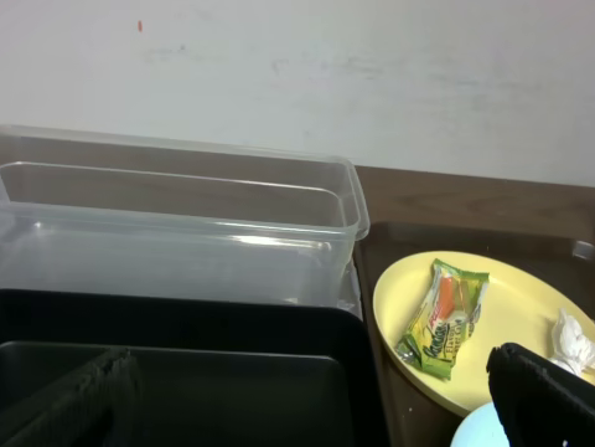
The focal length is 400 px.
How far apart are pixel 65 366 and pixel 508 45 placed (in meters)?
0.61

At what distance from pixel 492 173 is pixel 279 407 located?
1.718ft

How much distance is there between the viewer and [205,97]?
56.1cm

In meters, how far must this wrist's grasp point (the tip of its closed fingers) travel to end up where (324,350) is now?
0.21

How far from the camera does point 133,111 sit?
0.57m

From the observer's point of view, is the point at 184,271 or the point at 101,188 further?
the point at 101,188

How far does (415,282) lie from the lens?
37.1 centimetres

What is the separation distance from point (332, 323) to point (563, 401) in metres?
0.22

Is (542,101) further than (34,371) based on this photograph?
Yes

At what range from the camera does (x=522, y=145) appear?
0.60 m

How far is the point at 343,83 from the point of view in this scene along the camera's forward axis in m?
0.55

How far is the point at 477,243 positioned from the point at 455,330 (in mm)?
168

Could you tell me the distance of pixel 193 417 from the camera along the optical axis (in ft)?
0.81

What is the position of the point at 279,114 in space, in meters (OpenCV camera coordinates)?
(-0.025, -0.154, 0.573)

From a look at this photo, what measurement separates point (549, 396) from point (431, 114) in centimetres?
55.9

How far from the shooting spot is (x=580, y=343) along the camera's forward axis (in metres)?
0.29

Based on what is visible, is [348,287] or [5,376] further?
[348,287]

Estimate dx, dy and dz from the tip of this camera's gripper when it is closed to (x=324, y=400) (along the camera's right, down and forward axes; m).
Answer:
(0.015, 0.084, 0.171)

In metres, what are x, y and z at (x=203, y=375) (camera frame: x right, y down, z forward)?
(-0.063, 0.103, 0.274)

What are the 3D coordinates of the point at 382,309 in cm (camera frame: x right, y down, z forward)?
(7.0, 7.1, 33.1)

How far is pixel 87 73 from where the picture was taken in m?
0.55

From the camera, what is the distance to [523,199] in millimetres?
567

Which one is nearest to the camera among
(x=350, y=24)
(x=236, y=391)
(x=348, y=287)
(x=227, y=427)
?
(x=227, y=427)

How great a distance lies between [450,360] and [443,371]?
12 millimetres

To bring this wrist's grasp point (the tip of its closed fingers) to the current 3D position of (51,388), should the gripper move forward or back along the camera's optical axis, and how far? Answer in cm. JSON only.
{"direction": "back", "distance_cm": 2.3}

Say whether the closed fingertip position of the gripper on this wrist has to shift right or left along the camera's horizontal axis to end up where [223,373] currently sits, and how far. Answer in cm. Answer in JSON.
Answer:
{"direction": "left", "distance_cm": 5.3}

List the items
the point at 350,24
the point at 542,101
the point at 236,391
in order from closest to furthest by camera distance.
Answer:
the point at 236,391 < the point at 350,24 < the point at 542,101
